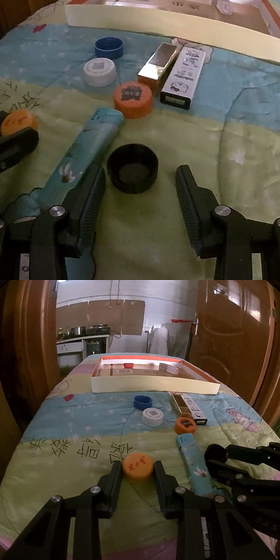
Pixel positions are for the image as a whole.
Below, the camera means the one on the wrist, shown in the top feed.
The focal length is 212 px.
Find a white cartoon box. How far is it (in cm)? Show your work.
Location: (185, 76)
Endpoints: (170, 72), (198, 81)
Size in pixels = sqrt((198 - 170)**2 + (81 - 72)**2) = 29 px
Actual size ~ 2.5 cm
Depth = focal length * actual size / size in pixels = 212 * 2.5 / 29 = 18.3 cm
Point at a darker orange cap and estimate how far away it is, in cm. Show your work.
Location: (133, 100)
Endpoints: (113, 103), (153, 97)
Size in pixels = sqrt((153 - 113)**2 + (103 - 97)**2) = 40 px
Actual size ~ 2.9 cm
Depth = focal length * actual size / size in pixels = 212 * 2.9 / 40 = 15.4 cm
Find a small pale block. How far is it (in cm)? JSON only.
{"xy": [225, 7], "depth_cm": 27.8}
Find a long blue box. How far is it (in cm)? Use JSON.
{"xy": [83, 155], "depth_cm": 12.4}
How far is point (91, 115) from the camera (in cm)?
15.9
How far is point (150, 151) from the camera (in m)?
0.124
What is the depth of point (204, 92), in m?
0.175
